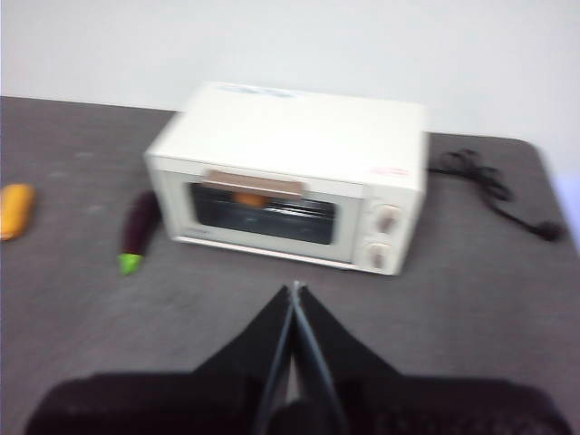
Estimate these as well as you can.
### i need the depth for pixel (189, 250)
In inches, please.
26.9 in

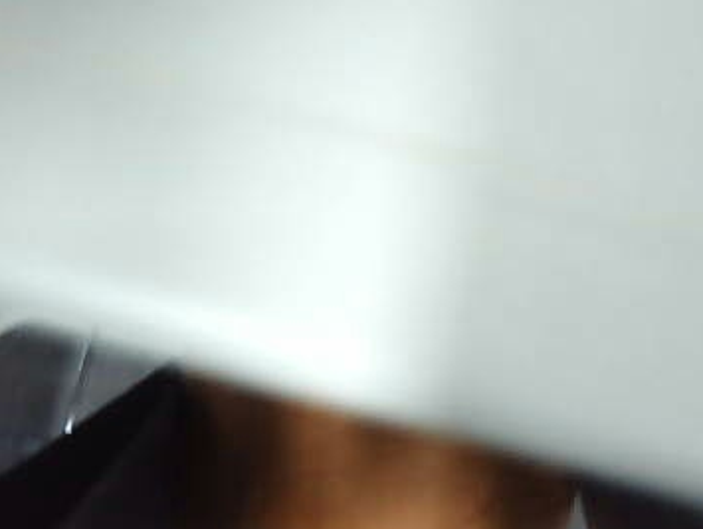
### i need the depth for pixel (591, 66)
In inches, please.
4.1 in

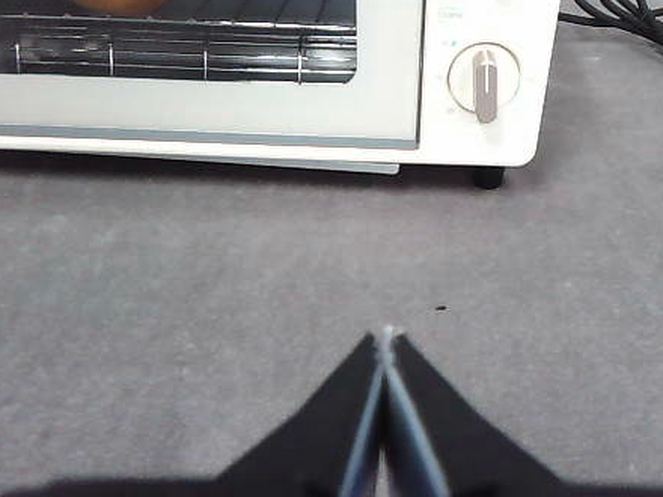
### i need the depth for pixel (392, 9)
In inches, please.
12.9 in

